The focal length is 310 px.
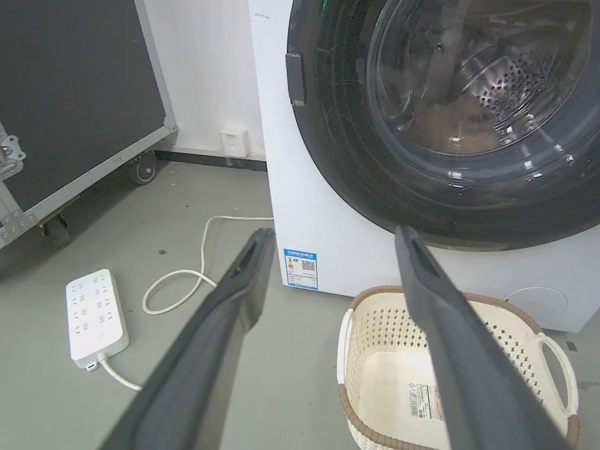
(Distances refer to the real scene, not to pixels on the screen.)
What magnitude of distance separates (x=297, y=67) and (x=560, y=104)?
0.35m

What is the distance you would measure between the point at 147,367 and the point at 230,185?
2.243 feet

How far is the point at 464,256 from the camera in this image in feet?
1.66

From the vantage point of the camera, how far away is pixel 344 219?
53.7cm

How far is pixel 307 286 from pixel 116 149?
75.3cm

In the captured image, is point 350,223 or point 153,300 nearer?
point 350,223

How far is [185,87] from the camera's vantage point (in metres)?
1.13

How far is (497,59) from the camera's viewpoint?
1.171 ft

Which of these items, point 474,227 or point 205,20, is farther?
point 205,20

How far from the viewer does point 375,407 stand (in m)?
0.51

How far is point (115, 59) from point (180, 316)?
0.78 m

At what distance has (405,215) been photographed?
44.8 centimetres

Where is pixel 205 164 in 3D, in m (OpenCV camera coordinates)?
(-0.386, -0.251, 1.309)

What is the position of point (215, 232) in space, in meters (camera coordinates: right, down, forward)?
(-0.245, 0.021, 0.939)

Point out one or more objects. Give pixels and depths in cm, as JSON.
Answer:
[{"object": "door", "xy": [472, 112], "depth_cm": 40.6}]

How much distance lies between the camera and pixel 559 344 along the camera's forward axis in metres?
0.56

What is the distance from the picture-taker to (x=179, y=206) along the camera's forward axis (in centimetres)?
107.2
